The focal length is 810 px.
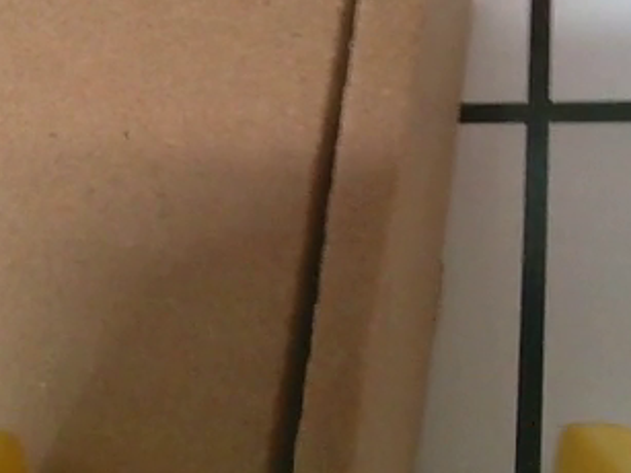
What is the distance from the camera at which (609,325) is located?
13.3cm

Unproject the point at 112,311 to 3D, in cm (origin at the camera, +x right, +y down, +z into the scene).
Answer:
(-2.5, 0.9, 9.7)

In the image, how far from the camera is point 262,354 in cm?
9.1

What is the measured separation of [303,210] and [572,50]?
0.237 feet

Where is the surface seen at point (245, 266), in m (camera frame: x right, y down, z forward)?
(-0.008, 0.003, 0.095)

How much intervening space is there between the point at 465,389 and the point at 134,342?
0.063 m

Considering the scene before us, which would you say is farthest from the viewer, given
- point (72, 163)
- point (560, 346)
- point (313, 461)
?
point (560, 346)

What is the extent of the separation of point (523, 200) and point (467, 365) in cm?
2.9

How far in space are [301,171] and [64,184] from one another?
33 mm

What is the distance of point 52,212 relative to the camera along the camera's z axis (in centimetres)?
10.6

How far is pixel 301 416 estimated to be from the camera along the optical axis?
0.089 meters

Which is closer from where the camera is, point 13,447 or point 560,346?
point 13,447

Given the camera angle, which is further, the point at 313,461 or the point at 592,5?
the point at 592,5

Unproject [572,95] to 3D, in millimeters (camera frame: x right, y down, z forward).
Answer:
(44, -25, 141)

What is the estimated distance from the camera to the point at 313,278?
92mm

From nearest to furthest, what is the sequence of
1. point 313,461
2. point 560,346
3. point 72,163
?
point 313,461 < point 72,163 < point 560,346

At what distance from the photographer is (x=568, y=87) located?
14.2cm

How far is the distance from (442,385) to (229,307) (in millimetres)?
57

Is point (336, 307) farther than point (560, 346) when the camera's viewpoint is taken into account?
No

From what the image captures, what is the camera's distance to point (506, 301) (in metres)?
0.138

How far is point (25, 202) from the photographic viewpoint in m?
0.108

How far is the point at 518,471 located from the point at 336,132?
0.067 meters

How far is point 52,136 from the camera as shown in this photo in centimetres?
10.9
